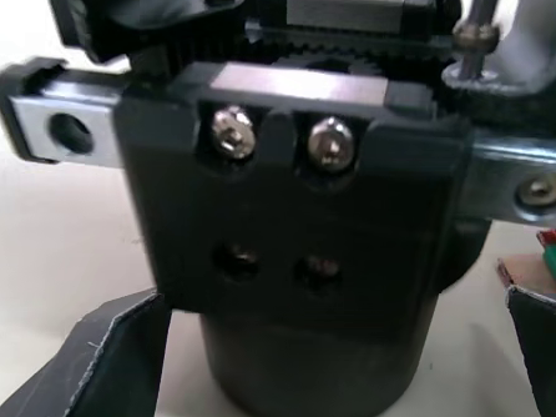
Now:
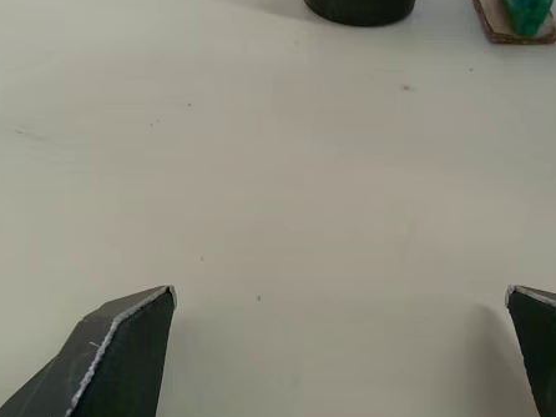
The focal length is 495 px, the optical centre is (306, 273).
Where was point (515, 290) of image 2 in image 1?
on the gripper
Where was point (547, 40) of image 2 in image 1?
out of view
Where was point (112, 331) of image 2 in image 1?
on the gripper
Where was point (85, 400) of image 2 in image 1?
on the gripper
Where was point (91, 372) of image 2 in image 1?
on the gripper
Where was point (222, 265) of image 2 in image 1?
out of view
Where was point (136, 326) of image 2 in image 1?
on the gripper
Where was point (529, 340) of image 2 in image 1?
on the gripper
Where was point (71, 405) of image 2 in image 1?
on the gripper
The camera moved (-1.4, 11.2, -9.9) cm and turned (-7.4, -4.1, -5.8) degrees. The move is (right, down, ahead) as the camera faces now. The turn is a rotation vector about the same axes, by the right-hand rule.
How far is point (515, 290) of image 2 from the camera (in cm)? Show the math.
Same point in image 1: it moves with the camera, so can't triangulate
Depth ≈ 9.4 cm
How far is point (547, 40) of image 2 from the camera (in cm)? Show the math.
Same point in image 1: out of view, so can't triangulate
Depth ≈ 19.7 cm
